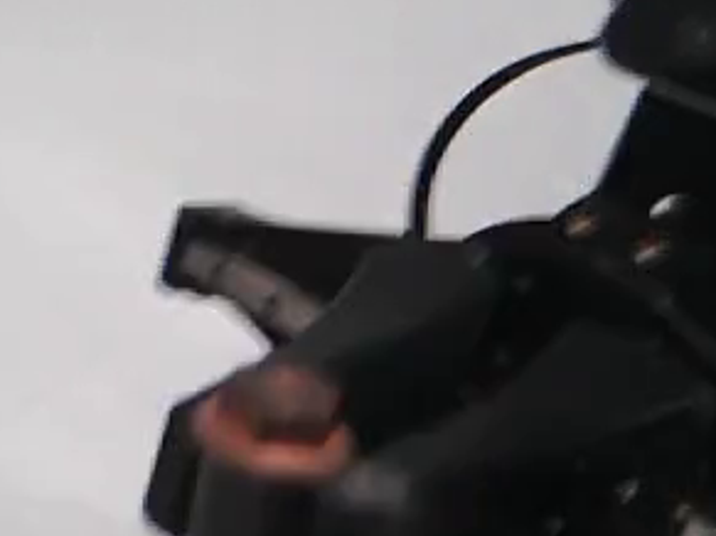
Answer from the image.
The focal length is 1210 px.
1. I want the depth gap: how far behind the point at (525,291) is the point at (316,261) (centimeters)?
Approximately 5.3 cm.
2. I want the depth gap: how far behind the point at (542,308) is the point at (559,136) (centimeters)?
Approximately 55.5 cm.
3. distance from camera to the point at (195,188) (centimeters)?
Approximately 81.2 cm.
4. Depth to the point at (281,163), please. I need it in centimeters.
Approximately 79.5 cm.
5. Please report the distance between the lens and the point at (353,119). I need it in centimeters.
Approximately 77.9 cm.
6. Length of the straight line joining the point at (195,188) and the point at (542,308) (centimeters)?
Approximately 62.9 cm.
